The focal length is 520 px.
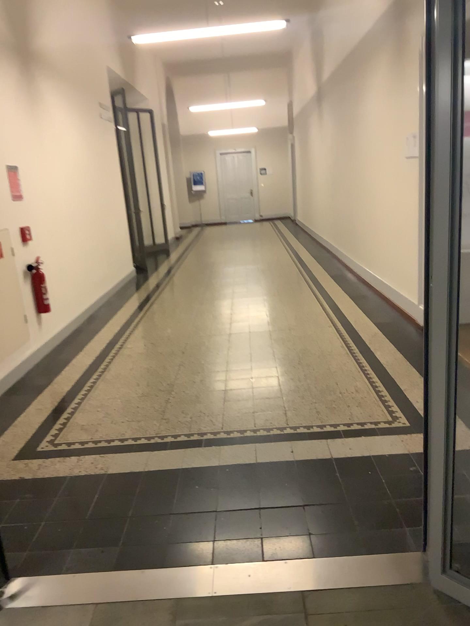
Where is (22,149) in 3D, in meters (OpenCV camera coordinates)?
(-1.91, -1.42, 4.70)

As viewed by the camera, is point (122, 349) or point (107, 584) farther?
point (122, 349)

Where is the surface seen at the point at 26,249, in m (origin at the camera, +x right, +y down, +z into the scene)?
(-1.86, -0.51, 4.68)

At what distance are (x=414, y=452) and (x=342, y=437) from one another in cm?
40

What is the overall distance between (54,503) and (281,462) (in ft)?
3.84

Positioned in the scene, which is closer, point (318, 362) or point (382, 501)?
point (382, 501)

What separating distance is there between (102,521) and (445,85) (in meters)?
2.21

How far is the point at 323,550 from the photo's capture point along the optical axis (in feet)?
6.82

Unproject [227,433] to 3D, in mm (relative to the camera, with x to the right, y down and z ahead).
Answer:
(-38, 764, 3135)

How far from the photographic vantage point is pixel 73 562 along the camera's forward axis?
2139 mm

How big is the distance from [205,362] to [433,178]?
120 inches

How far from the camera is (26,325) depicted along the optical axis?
15.1 feet

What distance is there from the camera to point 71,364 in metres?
4.63

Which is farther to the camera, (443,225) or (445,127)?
(443,225)

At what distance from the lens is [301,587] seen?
1907 mm

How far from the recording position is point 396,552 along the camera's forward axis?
2.02 meters

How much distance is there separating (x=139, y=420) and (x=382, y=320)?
2654 millimetres

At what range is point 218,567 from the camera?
2.02 meters

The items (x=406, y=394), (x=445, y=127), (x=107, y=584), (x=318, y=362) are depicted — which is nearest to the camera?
(x=445, y=127)

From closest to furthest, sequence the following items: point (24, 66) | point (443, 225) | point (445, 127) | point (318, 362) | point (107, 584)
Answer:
point (445, 127)
point (443, 225)
point (107, 584)
point (318, 362)
point (24, 66)

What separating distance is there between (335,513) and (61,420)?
6.54ft

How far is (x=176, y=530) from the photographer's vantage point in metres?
2.28

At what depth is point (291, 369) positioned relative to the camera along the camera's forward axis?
4.09 meters
